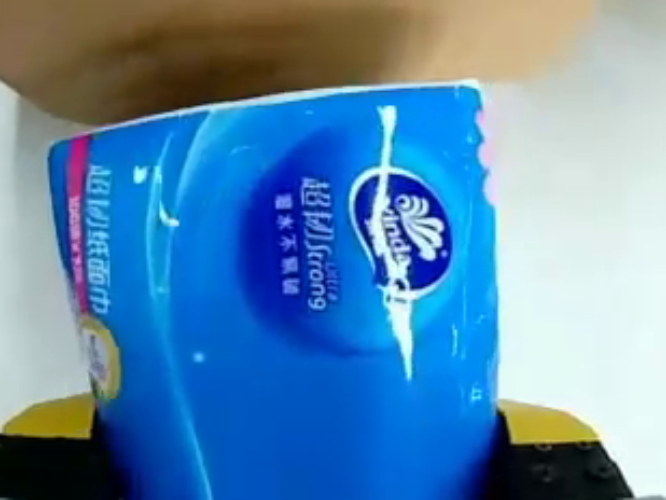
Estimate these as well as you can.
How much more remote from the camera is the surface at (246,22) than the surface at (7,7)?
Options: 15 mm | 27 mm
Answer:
27 mm
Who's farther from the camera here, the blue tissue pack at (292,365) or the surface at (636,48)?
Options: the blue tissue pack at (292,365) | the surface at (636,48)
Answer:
the surface at (636,48)
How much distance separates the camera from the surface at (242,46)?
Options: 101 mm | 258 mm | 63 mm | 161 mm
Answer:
101 mm
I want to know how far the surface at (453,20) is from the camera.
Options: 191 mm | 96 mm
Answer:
96 mm
